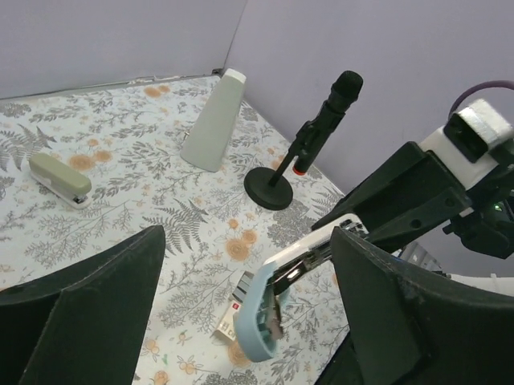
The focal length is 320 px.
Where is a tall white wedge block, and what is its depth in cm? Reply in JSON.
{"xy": [204, 147], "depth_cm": 63.0}
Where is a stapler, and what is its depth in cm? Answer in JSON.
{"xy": [58, 176], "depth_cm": 46.3}
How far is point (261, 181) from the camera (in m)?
0.687
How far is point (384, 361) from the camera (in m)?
0.092
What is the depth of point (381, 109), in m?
0.730
